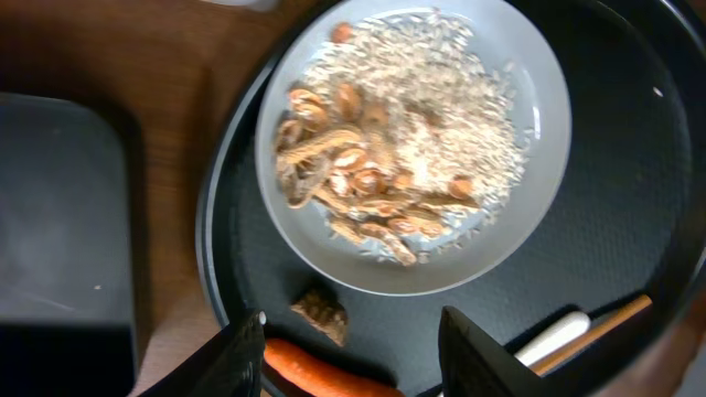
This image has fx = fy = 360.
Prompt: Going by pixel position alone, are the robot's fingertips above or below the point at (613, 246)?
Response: Below.

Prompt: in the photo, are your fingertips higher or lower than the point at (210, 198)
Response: Lower.

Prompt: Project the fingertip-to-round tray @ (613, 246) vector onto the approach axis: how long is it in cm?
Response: 15.8cm.

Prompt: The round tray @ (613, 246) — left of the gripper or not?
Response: No.

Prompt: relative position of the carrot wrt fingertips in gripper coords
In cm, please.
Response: Left: 4.9cm / down: 14.2cm / forward: 10.9cm.

